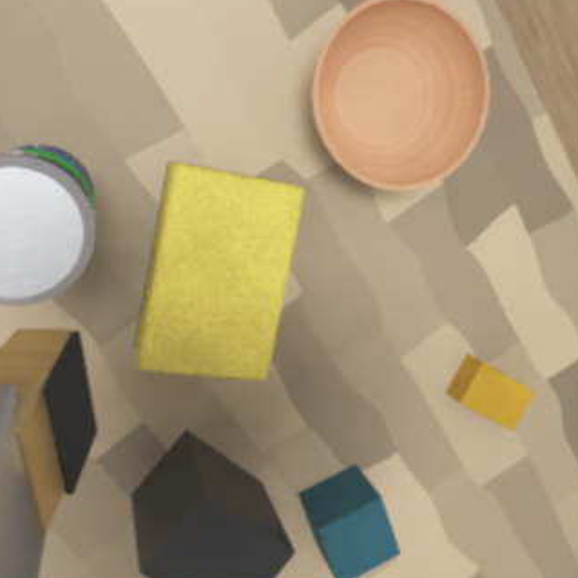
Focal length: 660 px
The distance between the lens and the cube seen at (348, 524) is 40 centimetres.
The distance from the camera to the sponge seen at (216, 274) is 35 centimetres.
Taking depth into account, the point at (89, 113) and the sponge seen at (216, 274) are 11 centimetres apart.
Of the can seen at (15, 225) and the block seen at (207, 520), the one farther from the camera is the block.
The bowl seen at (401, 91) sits 39 centimetres from the camera.
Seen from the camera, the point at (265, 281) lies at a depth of 36 centimetres.
